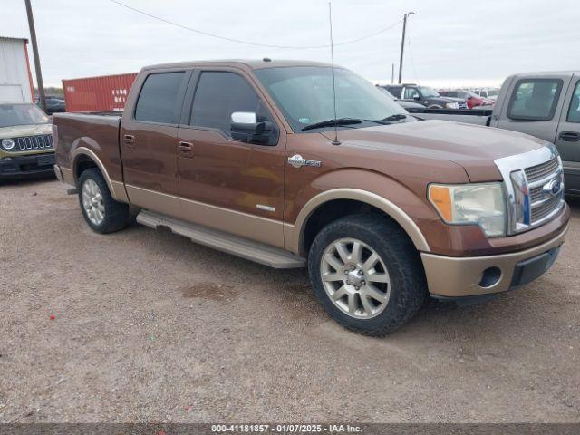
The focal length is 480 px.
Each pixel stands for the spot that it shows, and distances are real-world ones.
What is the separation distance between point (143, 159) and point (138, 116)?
0.48 metres

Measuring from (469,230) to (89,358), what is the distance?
102 inches

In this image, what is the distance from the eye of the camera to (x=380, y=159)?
3162 millimetres

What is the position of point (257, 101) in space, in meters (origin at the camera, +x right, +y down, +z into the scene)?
(-0.26, -0.94, 3.92)

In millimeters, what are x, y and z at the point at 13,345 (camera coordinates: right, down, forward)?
(-1947, 902, 3395)

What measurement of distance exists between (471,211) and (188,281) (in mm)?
2655

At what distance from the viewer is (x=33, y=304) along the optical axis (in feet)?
13.3

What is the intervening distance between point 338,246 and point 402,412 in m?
1.18

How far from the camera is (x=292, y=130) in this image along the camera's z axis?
12.0ft

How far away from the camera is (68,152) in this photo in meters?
6.07

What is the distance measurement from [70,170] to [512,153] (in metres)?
5.17

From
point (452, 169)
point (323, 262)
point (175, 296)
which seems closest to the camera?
point (452, 169)

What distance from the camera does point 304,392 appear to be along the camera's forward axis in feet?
9.37

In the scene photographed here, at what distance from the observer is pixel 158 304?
13.2 feet

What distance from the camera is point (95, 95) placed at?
22078mm

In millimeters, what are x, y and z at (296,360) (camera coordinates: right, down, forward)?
(45, 944, 3193)

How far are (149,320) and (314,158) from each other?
1.78m

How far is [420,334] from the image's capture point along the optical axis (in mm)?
3484

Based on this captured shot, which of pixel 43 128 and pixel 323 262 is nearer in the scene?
pixel 323 262

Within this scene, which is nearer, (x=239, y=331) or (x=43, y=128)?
(x=239, y=331)

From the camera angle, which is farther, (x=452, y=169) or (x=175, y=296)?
(x=175, y=296)

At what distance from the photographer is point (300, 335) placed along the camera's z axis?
3.50 m

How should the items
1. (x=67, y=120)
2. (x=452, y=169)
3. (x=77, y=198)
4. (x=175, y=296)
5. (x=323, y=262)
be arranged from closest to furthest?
(x=452, y=169), (x=323, y=262), (x=175, y=296), (x=67, y=120), (x=77, y=198)
